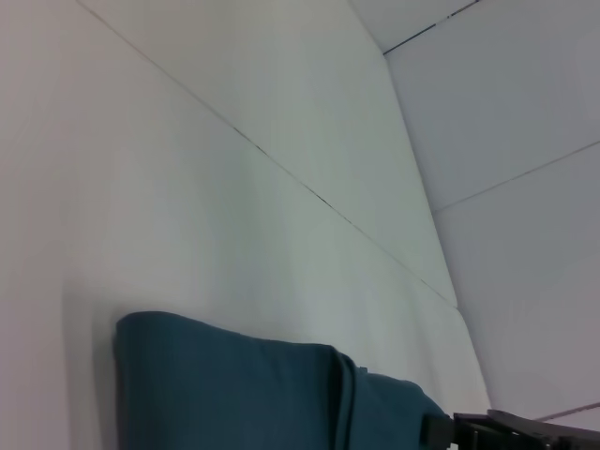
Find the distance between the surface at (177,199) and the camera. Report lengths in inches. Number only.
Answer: 13.8
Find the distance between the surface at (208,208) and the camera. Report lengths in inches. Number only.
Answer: 14.8
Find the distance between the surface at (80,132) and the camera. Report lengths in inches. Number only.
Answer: 11.7
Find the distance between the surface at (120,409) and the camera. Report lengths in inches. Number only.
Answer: 10.0
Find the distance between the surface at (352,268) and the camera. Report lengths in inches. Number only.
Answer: 22.3
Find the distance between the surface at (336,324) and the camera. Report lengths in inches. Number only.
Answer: 18.9
